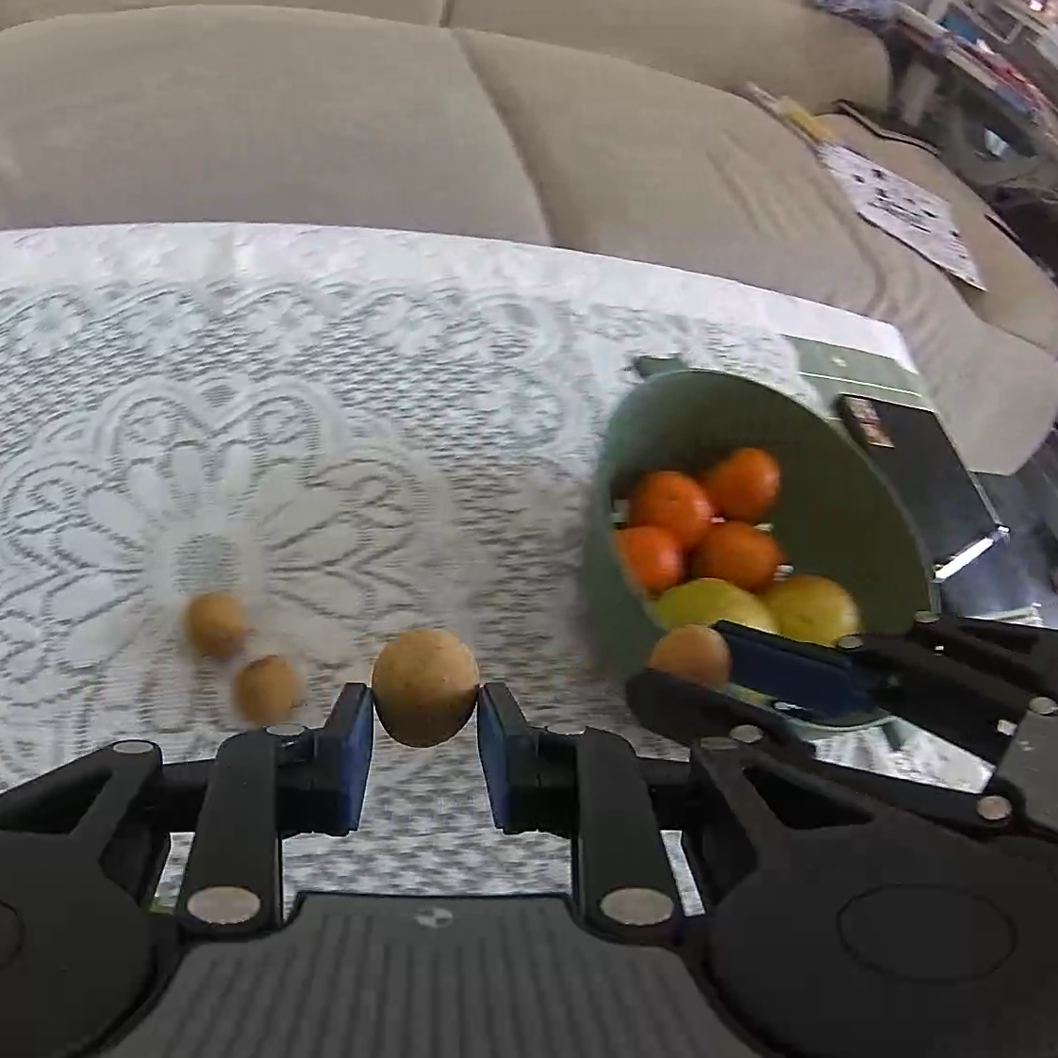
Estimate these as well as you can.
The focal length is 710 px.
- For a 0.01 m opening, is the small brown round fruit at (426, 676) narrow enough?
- Nope
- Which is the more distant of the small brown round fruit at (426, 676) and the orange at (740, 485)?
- The orange
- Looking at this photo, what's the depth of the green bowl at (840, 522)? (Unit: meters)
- 0.349 m
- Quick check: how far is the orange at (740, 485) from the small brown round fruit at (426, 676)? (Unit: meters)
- 0.263 m
